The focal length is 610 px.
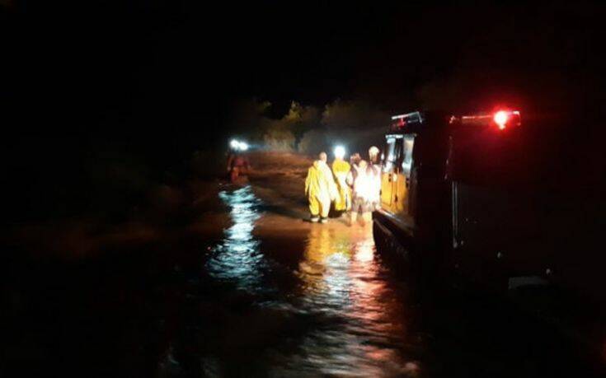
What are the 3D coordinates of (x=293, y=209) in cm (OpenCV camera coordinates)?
(-28, 58, 1720)

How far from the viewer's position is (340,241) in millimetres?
11953

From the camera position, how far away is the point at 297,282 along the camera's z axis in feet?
28.5

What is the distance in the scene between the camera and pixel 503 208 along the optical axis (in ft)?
17.6

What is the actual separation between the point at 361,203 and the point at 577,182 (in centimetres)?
733

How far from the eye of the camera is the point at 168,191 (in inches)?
814

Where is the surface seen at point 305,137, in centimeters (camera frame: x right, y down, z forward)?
(20, -428, 5006)

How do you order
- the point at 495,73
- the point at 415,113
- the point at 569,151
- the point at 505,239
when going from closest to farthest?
1. the point at 505,239
2. the point at 569,151
3. the point at 415,113
4. the point at 495,73

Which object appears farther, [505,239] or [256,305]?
[256,305]

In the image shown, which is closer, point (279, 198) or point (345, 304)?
point (345, 304)

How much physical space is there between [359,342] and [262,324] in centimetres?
119

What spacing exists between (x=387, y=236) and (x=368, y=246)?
5.90ft

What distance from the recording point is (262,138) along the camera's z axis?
2188 inches

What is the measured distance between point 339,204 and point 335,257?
4.87m

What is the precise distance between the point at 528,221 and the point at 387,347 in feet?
6.52

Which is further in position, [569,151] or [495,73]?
[495,73]

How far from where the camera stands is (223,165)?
3256 centimetres

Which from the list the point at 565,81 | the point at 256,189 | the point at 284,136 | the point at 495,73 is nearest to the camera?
the point at 565,81

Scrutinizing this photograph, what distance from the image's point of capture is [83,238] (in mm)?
12680

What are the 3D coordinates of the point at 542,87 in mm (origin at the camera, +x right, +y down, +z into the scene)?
(6741, -2849, 17078)

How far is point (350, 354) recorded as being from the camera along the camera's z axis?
19.4ft

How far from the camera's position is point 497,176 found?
6.93 meters

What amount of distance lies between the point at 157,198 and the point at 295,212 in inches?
208
